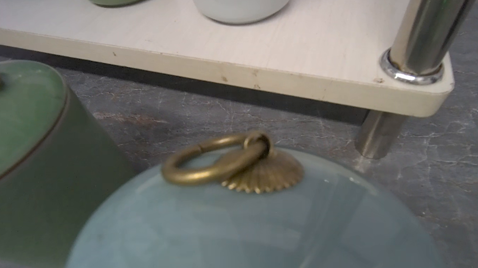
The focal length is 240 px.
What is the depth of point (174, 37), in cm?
16.2
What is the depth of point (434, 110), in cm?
12.5
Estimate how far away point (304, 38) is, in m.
0.149
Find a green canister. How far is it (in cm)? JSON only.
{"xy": [17, 164], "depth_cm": 8.9}
